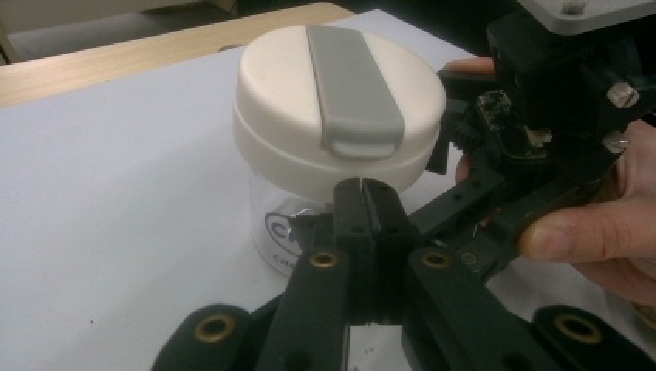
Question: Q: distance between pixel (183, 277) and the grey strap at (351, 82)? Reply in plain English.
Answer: About 5.4 inches, straight-line.

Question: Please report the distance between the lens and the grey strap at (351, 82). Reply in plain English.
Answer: It's about 4.6 inches away.

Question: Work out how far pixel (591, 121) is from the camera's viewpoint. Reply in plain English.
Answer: Pixel (591, 121) sits about 3.9 inches away.

